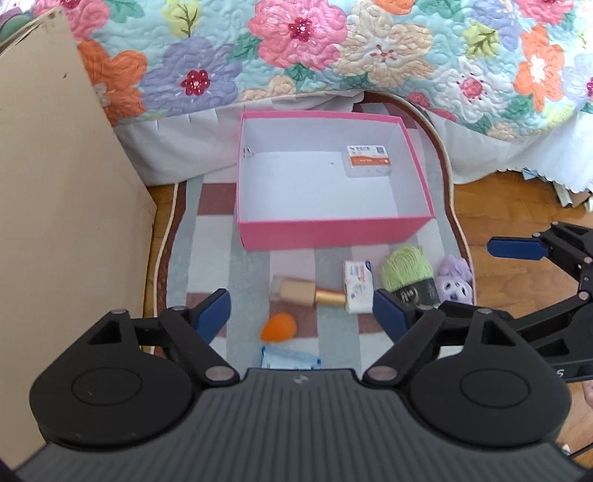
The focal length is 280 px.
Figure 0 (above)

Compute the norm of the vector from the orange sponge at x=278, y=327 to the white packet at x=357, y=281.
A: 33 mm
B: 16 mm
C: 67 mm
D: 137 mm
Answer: D
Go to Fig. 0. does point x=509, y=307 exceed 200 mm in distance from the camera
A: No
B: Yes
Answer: B
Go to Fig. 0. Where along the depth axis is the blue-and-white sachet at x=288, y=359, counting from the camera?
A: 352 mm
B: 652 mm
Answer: A
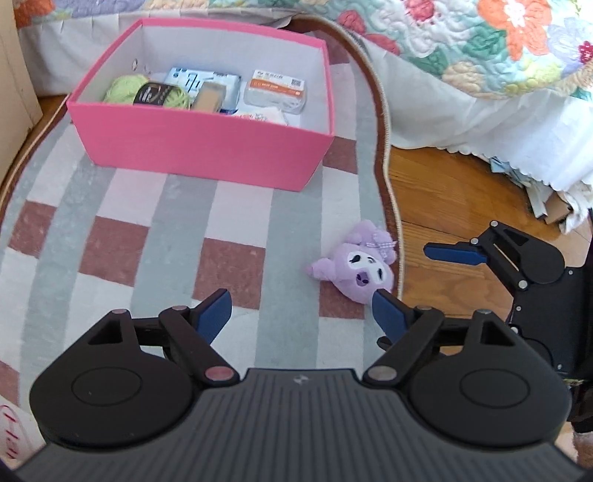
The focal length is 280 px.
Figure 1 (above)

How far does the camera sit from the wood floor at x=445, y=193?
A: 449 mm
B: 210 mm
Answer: A
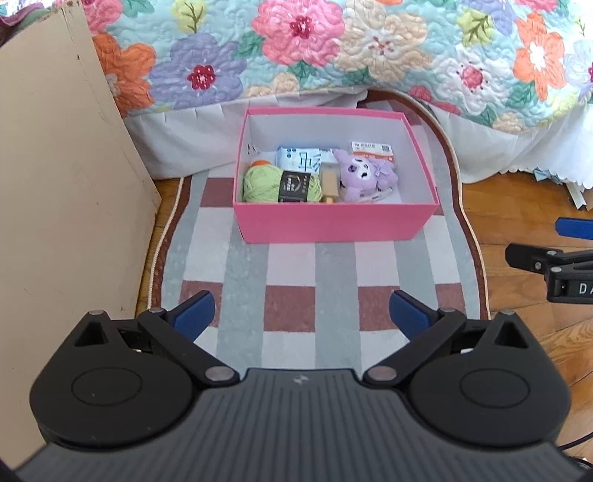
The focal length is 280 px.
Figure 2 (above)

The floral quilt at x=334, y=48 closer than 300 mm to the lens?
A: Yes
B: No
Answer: B
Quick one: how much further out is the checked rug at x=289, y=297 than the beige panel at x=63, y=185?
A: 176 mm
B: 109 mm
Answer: A
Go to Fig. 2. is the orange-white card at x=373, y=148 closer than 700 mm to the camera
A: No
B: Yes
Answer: B
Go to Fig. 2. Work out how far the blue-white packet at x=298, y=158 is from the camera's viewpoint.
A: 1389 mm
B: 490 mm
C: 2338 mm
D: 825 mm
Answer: B
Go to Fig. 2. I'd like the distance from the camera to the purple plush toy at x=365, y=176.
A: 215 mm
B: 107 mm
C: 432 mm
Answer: C
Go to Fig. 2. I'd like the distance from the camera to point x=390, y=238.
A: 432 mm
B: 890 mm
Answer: A
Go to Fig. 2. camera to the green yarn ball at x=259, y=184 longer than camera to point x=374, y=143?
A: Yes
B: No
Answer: B
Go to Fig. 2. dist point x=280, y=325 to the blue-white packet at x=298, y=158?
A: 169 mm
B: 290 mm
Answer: B
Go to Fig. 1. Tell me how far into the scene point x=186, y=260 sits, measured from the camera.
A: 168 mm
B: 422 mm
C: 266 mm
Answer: C
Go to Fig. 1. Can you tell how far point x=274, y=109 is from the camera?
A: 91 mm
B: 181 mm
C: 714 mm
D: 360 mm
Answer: D
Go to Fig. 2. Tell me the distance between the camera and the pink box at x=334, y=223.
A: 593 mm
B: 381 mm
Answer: B
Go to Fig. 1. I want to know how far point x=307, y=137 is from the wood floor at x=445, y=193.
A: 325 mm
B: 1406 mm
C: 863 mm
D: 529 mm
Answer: A
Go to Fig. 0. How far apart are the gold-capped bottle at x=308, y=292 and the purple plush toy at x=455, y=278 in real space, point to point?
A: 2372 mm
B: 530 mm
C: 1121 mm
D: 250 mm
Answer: D
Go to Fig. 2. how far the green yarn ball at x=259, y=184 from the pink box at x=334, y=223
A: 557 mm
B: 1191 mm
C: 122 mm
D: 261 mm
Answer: C
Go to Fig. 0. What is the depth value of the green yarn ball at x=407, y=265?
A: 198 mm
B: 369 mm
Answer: B
